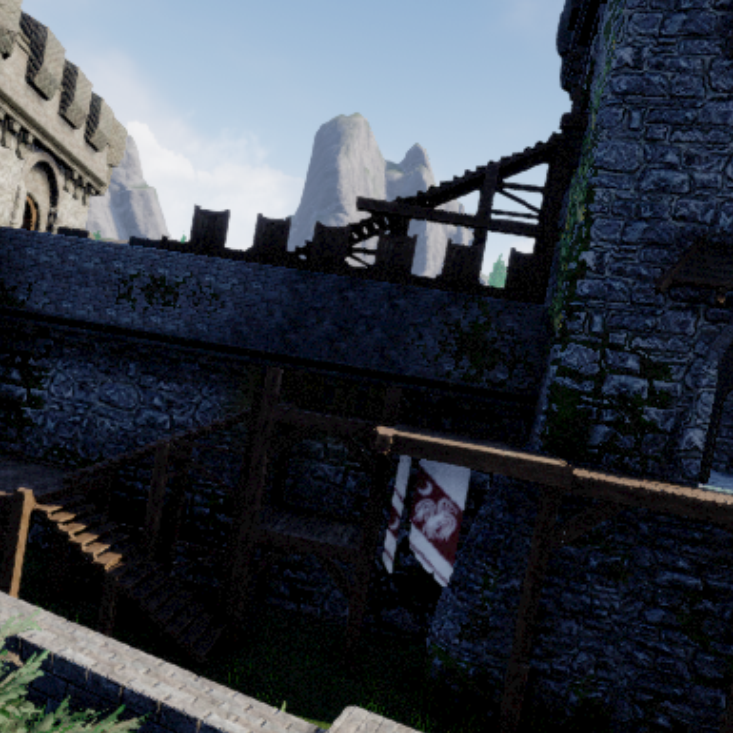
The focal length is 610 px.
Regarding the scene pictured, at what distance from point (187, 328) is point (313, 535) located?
24.6ft

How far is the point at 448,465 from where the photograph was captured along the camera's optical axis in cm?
1315

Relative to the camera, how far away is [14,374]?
63.4 ft

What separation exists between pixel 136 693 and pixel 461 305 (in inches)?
575

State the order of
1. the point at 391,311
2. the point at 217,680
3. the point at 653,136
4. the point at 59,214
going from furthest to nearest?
the point at 59,214 → the point at 391,311 → the point at 653,136 → the point at 217,680

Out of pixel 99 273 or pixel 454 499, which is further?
pixel 99 273

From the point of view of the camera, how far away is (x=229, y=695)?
15.5ft

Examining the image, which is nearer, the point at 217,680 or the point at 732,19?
the point at 217,680

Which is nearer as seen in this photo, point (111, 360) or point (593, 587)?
point (593, 587)

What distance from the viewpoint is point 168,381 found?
18.9 metres

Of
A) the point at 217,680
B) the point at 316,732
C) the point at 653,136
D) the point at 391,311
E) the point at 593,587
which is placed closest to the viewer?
the point at 316,732

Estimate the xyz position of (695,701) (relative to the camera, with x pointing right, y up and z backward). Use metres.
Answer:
(7.15, -7.37, -13.47)

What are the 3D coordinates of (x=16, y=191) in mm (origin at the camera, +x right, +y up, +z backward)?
(-12222, 6030, -20717)

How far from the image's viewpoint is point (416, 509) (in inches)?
517

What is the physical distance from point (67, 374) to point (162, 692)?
16.9 metres

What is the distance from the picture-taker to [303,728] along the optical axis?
14.8 ft

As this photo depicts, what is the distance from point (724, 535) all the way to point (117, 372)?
56.4 feet

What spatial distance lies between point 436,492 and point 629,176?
9.00 metres

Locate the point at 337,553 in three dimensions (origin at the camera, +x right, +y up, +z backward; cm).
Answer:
(-74, -461, -1470)

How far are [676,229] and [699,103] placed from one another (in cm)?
297

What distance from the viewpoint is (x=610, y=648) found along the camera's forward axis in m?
14.0

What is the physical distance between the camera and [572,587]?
14307 mm

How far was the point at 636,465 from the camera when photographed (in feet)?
49.2
